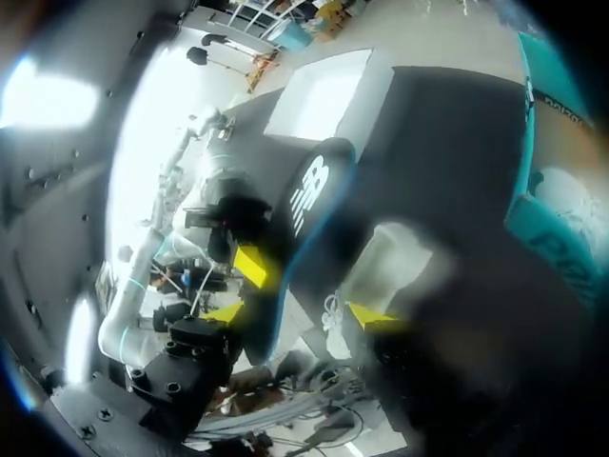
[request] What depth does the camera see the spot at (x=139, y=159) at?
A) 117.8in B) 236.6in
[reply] A
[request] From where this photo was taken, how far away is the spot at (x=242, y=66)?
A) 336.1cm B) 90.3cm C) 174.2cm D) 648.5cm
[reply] A
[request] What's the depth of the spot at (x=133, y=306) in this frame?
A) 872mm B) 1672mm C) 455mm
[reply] C
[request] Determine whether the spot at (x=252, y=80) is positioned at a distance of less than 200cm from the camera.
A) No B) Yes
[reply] A
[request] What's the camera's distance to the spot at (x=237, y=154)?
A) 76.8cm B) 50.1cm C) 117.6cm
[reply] C
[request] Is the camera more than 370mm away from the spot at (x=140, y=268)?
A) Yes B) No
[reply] A
